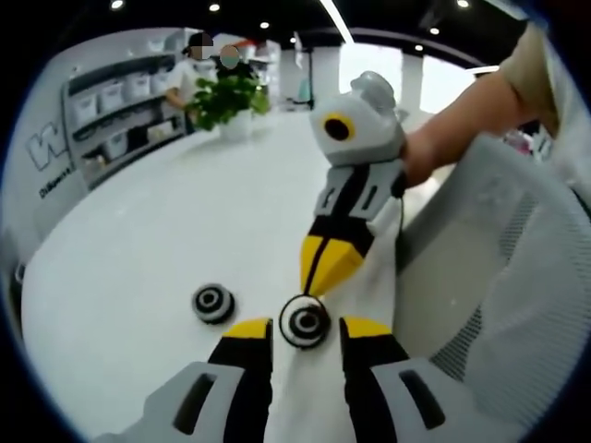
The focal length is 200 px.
(1) Give the depth of pixel [334, 378] relative to the camera.
a: 6.7 centimeters
b: 12.6 centimeters
c: 23.7 centimeters
Solution: b
(2) Give the depth of pixel [319, 264] relative to the camera.
a: 44.8 centimeters
b: 14.5 centimeters
c: 25.5 centimeters
Solution: b
(3) Give the depth of pixel [225, 365] relative to the camera.
a: 6.3 centimeters
b: 2.9 centimeters
Solution: a
(4) Give the depth of pixel [213, 270] relative to the camera.
a: 21.7 centimeters
b: 31.1 centimeters
Solution: a
(5) Give the depth of pixel [266, 204] relative to the camera.
a: 51.3 centimeters
b: 32.9 centimeters
Solution: b
(6) Give the depth of pixel [337, 371] relative to the camera.
a: 7.7 centimeters
b: 13.1 centimeters
Solution: b
